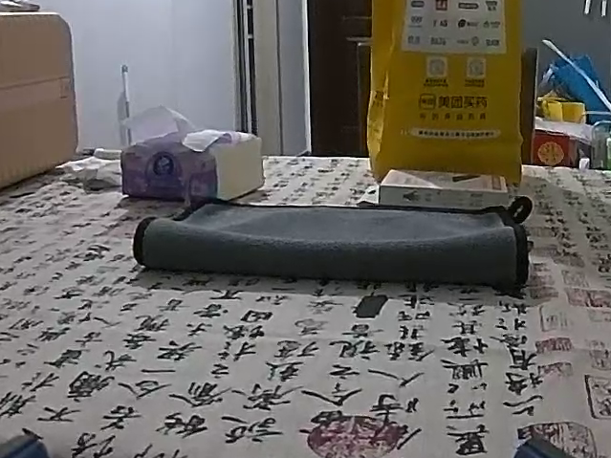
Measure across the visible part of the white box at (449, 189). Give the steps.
Real size ≈ 14.0 cm
Endpoints: (379, 187), (517, 192)
Size in the image = √((517 − 379)² + (192 − 187)²) = 138 px
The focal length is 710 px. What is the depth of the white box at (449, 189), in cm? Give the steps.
Depth = focal length × real size ÷ size in the image = 710 × 14.0 ÷ 138 = 72.0 cm
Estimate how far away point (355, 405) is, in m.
0.332
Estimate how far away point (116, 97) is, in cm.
316.8
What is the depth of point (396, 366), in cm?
37.0
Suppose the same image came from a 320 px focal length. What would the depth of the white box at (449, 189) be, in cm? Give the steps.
Depth = focal length × real size ÷ size in the image = 320 × 14.0 ÷ 138 = 32.5 cm
